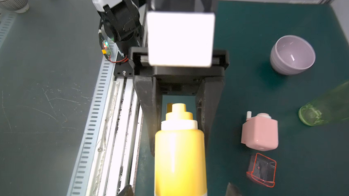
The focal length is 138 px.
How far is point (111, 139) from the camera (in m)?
0.371
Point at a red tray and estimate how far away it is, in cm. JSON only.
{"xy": [261, 170], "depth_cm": 36.0}
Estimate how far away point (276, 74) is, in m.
0.461
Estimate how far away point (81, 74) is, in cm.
42.9
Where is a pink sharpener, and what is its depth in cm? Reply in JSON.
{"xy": [259, 132], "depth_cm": 31.7}
